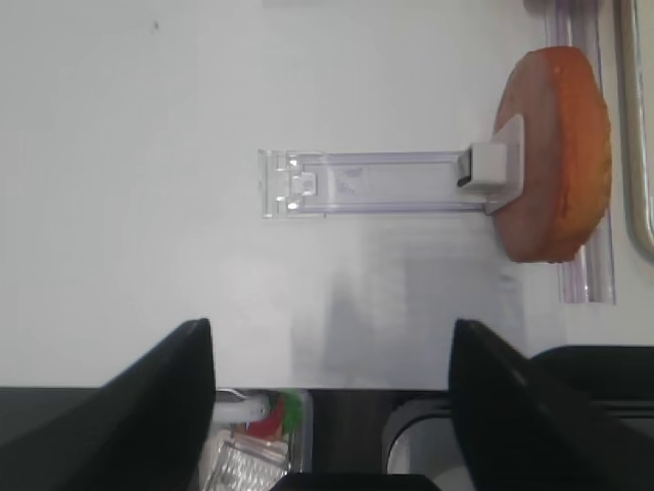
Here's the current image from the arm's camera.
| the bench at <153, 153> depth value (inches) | 11.4 |
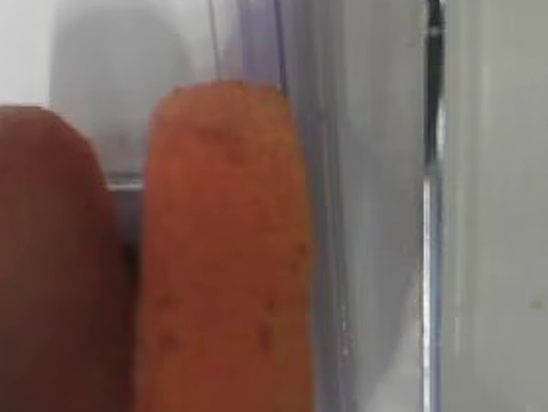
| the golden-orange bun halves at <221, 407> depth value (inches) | 3.5 |
